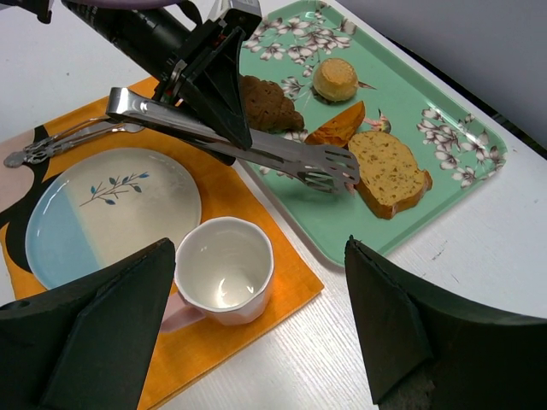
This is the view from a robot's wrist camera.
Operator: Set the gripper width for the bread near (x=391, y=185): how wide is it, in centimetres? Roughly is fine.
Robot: Roughly 12 centimetres.
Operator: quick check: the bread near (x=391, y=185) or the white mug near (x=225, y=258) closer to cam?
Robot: The white mug.
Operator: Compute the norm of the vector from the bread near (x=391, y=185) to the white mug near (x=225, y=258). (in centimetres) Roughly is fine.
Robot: Roughly 22 centimetres.
